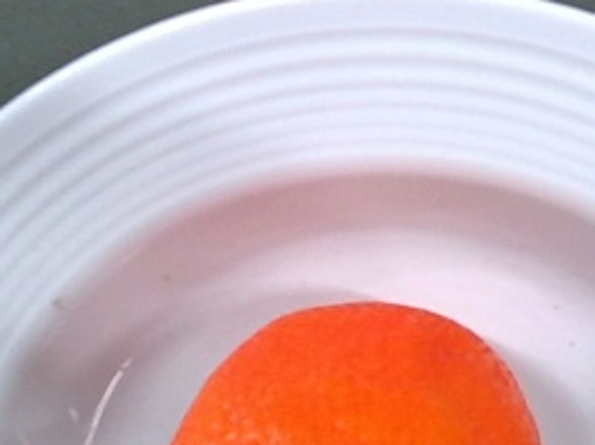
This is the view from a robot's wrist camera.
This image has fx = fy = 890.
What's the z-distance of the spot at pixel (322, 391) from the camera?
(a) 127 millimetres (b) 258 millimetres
a

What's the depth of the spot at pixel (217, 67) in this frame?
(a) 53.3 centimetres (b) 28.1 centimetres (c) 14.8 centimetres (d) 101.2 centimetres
c

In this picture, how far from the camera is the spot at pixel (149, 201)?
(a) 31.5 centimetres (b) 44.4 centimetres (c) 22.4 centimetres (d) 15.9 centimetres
d

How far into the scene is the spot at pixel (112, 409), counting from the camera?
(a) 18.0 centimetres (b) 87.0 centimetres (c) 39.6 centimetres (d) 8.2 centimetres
a

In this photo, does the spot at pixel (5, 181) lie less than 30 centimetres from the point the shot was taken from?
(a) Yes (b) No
a

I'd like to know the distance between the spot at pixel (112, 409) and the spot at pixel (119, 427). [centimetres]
0.4 centimetres

